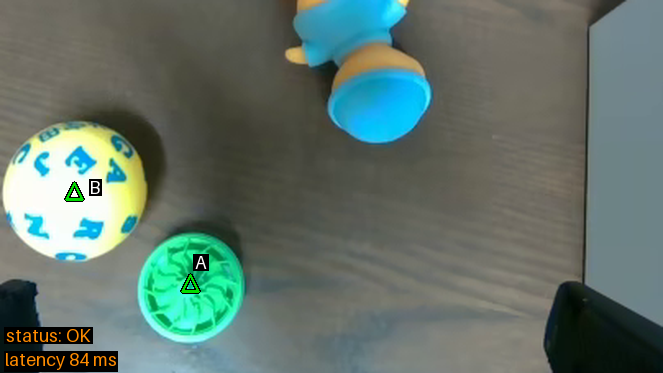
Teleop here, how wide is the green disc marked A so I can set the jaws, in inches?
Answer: For the green disc marked A, the width is 2.0 inches.
